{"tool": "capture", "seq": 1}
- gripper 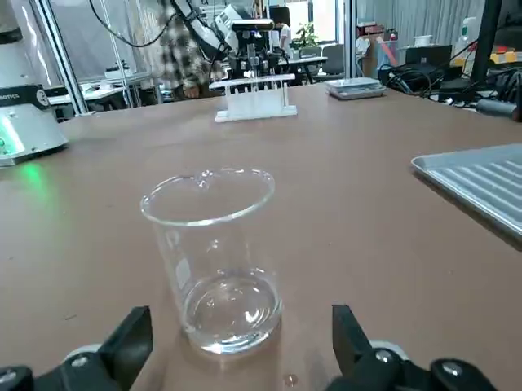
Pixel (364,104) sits 35 inches from the camera.
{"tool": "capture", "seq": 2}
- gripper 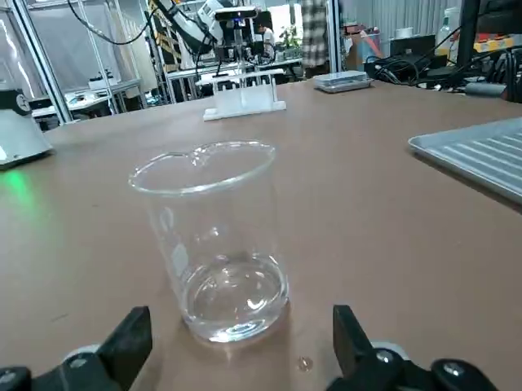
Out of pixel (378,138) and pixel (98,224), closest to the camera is pixel (98,224).
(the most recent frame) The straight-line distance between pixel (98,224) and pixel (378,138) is 16 inches.
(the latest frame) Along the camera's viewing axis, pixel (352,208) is 12 inches out.
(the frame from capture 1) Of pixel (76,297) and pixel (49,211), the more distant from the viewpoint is pixel (49,211).
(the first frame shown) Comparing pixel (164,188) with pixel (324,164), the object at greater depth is pixel (324,164).
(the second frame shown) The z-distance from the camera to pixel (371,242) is 10 inches.
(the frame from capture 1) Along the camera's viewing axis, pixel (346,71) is 54 inches out.
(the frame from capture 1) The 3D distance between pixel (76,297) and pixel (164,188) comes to 6 inches.
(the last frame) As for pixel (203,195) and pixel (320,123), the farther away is pixel (320,123).
